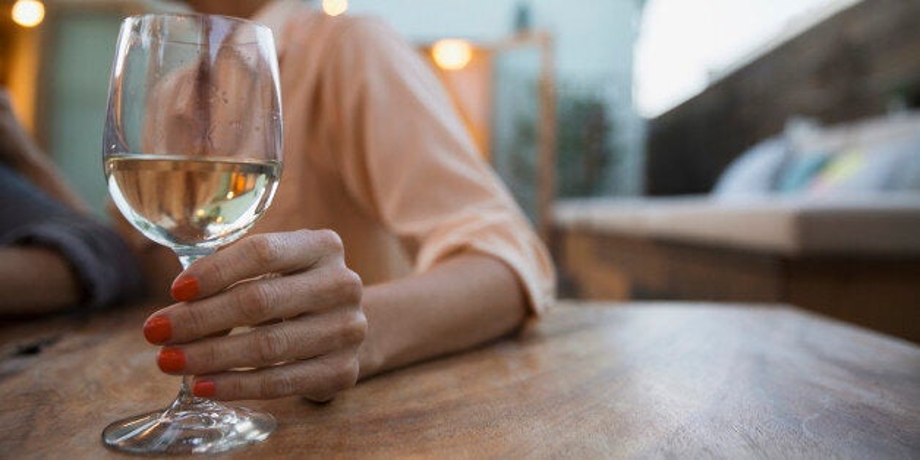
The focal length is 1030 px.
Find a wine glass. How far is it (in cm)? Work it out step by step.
Location: (191, 177)
Opposite edges: (191, 450), (195, 15)
Apparent size = √((195 - 191)² + (450 - 15)²) = 435 px
True size ≈ 20.5 cm
Depth = focal length · true size / apparent size = 1030 · 20.5 / 435 = 48.5 cm
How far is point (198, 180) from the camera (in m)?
0.48
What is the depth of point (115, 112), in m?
0.49
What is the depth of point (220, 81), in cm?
48.6
